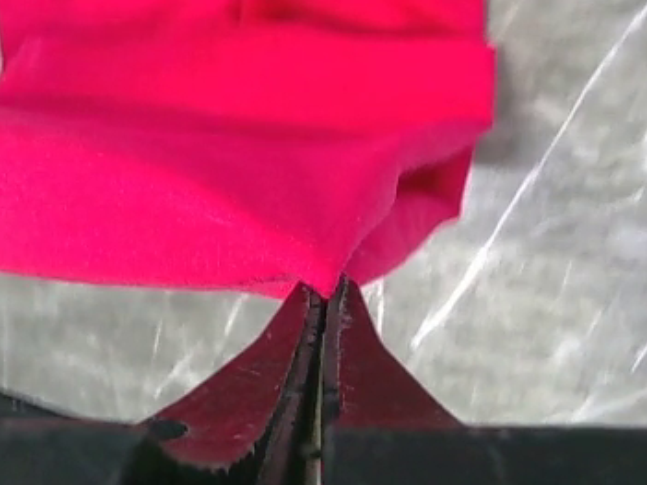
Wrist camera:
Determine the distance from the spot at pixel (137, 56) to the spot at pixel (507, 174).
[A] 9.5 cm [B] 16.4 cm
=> B
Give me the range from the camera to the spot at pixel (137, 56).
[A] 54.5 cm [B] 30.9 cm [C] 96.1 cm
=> B
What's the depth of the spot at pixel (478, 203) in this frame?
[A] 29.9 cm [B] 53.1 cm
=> A
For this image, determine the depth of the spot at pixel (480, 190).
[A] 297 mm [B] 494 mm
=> A
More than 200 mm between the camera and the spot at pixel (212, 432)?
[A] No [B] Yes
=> A
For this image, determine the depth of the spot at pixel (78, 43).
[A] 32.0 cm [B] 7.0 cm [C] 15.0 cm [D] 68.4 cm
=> A
